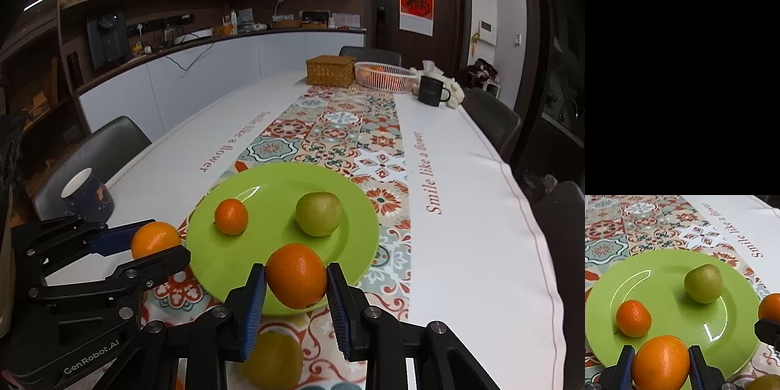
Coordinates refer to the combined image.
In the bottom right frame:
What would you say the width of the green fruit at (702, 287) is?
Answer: 0.046 m.
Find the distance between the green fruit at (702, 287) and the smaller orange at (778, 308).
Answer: 0.111 m.
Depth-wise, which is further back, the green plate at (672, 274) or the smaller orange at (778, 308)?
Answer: The green plate.
